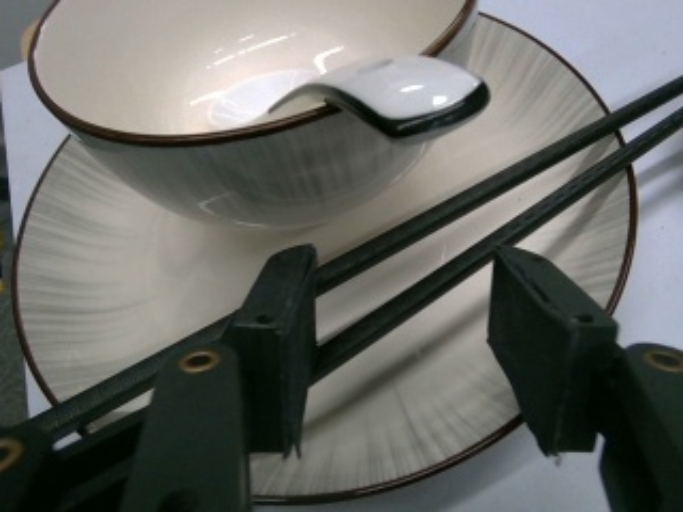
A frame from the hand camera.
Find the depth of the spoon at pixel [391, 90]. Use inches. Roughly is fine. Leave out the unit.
3
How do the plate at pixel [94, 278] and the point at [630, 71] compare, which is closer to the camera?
plate at pixel [94, 278]
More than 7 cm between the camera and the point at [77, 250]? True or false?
True
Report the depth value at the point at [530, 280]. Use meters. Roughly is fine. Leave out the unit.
0.08
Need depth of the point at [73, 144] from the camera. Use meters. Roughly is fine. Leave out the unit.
0.17
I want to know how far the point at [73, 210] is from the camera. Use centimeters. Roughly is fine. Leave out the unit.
16
